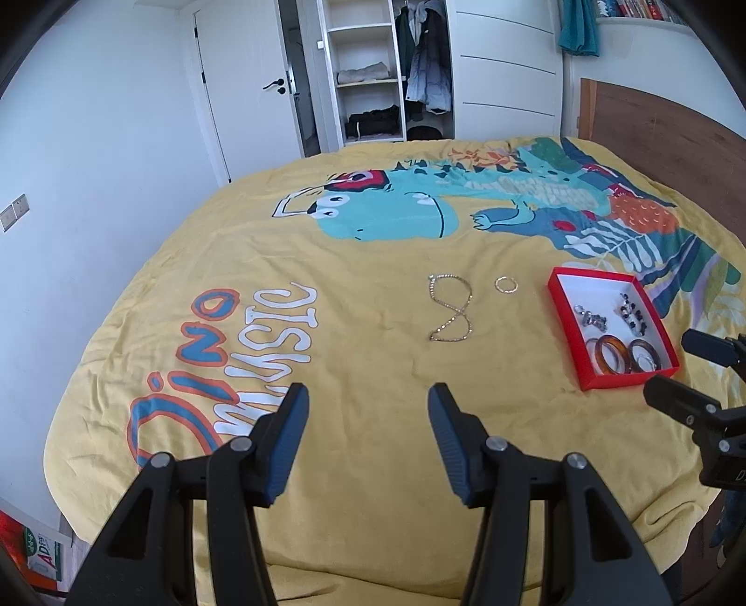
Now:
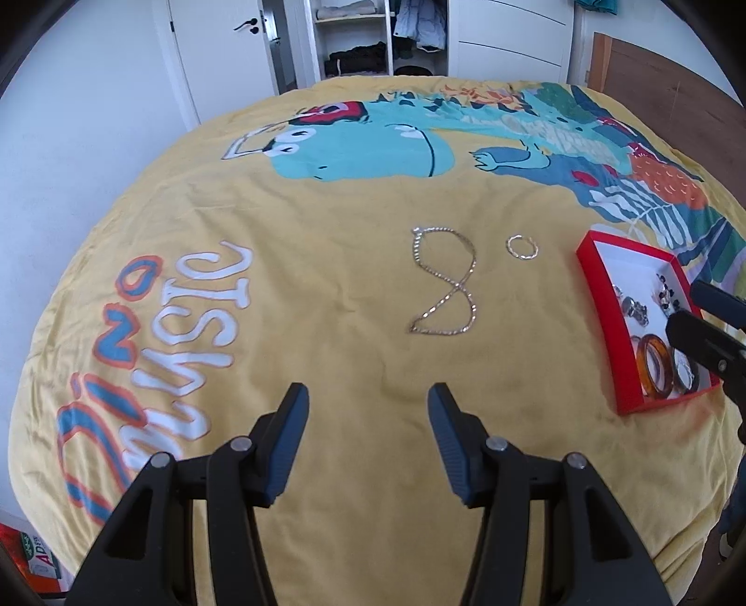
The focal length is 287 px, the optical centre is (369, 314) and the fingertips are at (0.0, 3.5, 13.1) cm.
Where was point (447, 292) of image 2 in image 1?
[453, 315]
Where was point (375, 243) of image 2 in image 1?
[403, 286]
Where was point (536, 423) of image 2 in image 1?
[513, 393]
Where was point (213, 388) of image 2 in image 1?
[297, 375]
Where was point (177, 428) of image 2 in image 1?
[270, 402]
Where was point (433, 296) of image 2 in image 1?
[443, 318]
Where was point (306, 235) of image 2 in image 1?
[355, 280]
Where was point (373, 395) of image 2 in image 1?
[407, 377]
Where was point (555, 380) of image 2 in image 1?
[527, 368]
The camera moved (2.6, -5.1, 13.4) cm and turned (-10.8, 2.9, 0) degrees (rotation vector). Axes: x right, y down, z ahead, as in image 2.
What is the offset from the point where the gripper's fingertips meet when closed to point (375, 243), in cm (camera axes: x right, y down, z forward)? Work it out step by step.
In image 1: (403, 286)
Lens distortion: too large to triangulate
Depth ≈ 30.0 cm
Right of the camera ≈ 0.6 cm
Down from the camera ≈ -7.6 cm
From the fingertips = (right, down, depth) - fingertips = (0.6, -7.6, 30.0) - (0.0, 3.5, 13.1) = (0.6, -11.1, 16.9) cm
Between the fingers? no
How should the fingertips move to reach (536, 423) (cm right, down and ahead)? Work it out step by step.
In image 1: (513, 393)
Lens distortion: too large to triangulate
Depth ≈ 18.3 cm
Right of the camera ≈ 13.0 cm
Down from the camera ≈ 8.5 cm
From the fingertips = (right, down, depth) - fingertips = (13.0, 8.5, 18.3) - (0.0, 3.5, 13.1) = (13.0, 5.0, 5.2) cm
Between the fingers? no
